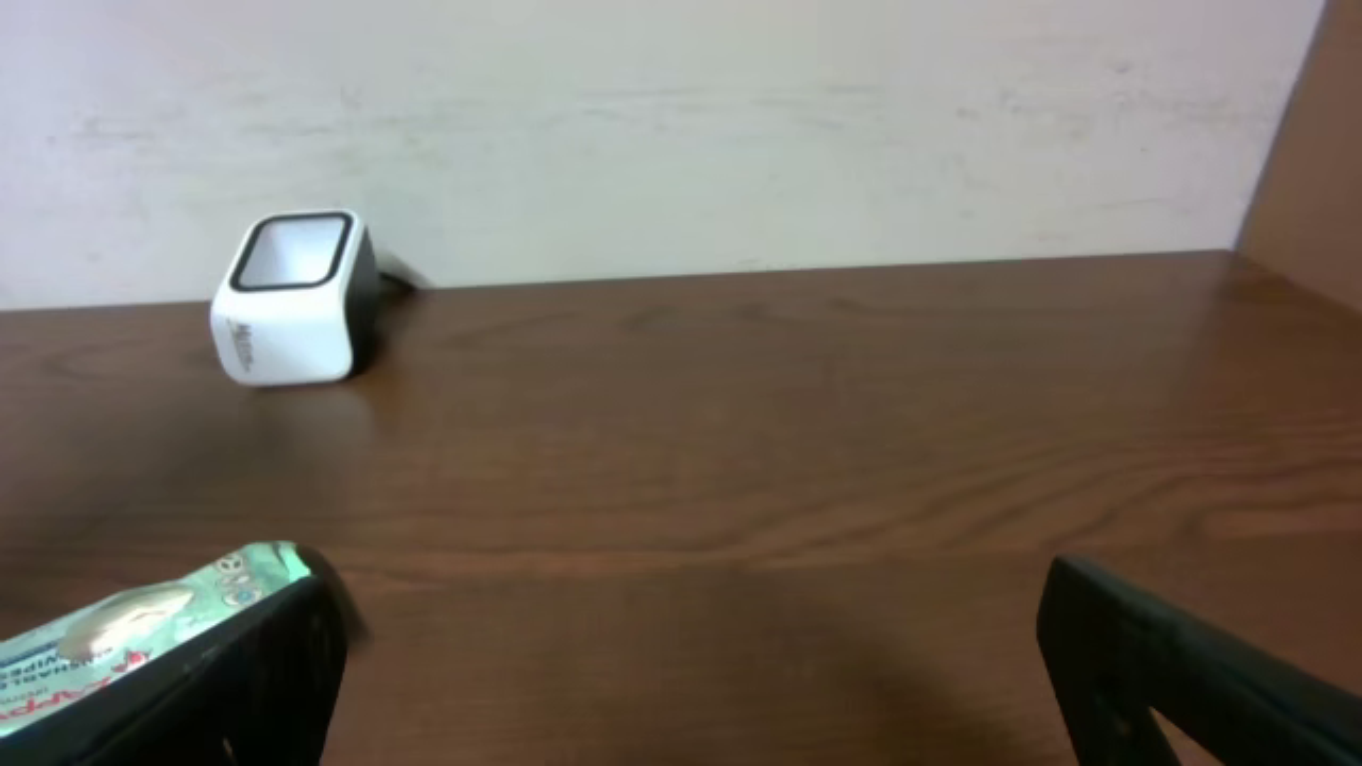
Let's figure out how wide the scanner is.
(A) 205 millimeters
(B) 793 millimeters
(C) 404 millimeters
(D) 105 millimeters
D
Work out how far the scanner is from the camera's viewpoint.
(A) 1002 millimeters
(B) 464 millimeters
B
